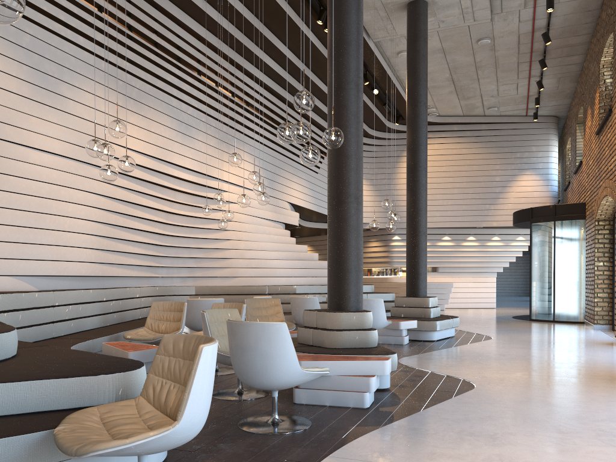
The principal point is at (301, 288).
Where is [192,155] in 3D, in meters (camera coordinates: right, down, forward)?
(-1.84, -2.24, 8.93)

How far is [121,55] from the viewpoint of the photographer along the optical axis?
735cm

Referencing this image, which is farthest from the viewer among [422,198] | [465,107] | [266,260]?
[465,107]

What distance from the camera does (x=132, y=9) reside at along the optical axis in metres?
7.64

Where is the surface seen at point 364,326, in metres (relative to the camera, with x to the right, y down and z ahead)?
(0.62, 0.38, 5.29)

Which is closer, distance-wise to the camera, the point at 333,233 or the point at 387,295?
the point at 333,233

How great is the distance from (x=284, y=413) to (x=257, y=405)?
362mm

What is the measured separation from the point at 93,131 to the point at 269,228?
16.6 ft

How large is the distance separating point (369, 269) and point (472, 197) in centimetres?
445

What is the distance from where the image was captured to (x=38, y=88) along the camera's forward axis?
19.8 ft

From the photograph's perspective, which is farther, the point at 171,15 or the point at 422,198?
the point at 422,198

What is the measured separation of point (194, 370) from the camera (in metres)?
2.28

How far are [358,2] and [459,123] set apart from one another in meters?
12.4

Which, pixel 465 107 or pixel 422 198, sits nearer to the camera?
pixel 422 198

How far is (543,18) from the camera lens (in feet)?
34.1

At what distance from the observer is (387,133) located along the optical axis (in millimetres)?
17116

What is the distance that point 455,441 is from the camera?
339cm

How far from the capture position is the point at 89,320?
6871 mm

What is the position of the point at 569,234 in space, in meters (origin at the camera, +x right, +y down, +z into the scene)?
(6.19, -1.25, 12.27)

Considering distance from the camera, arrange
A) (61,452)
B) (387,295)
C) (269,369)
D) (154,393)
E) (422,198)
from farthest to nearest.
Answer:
(387,295)
(422,198)
(269,369)
(154,393)
(61,452)

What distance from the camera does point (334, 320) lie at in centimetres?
525

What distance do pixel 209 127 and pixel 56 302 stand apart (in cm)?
466

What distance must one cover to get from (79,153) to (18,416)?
4.84 metres
